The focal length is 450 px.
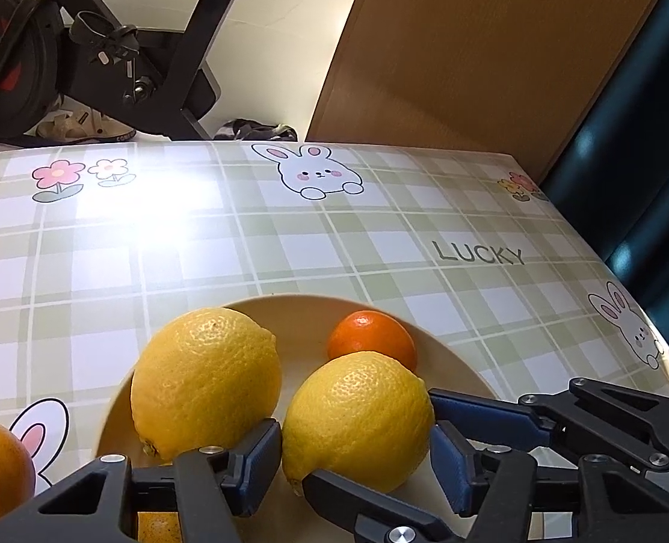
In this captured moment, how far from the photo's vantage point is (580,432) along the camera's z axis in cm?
13.3

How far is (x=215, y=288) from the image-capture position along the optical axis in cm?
24.6

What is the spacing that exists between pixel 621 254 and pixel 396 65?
0.36 m

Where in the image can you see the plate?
(458,361)

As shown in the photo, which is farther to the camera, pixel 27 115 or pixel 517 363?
pixel 27 115

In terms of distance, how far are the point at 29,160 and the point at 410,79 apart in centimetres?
41.2

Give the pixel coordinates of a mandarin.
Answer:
(372,339)

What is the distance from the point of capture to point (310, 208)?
0.32 metres

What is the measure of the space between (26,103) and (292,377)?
1.07 metres

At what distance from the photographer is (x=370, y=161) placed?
0.40 meters

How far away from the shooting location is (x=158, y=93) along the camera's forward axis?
85.3 centimetres

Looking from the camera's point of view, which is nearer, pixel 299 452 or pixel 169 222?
pixel 299 452

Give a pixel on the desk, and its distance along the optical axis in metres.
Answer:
[302, 253], 0.285 metres

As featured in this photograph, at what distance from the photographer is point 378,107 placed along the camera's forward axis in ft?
1.74

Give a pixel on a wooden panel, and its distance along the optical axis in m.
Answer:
[484, 36], 0.445 m

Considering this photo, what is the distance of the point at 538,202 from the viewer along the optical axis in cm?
45.4

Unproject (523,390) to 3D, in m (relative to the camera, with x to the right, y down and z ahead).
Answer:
(0.118, 0.072, 0.255)

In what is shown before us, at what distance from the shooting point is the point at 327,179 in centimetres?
35.4

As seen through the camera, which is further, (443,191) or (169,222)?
(443,191)

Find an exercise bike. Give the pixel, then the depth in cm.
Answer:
(62,49), 79.4 cm

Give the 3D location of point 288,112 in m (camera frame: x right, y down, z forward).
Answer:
(-0.126, -0.432, 1.167)

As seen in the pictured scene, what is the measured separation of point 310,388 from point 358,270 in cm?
13.8
